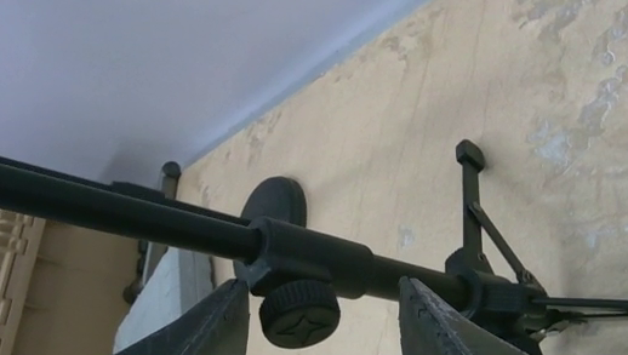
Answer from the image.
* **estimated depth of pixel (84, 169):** 91.0 cm
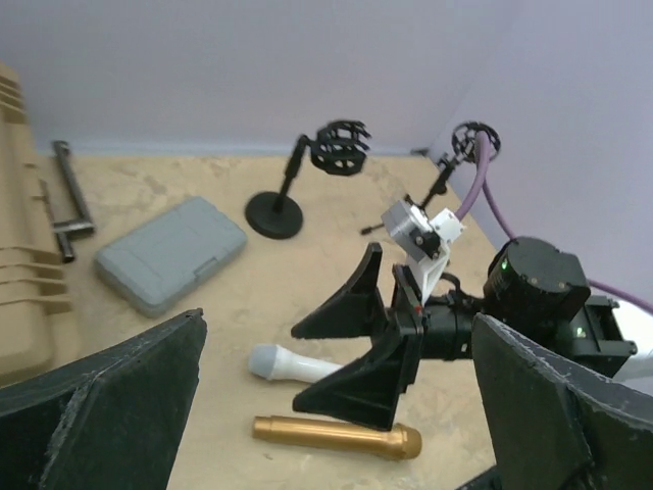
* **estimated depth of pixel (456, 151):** 82.4 cm
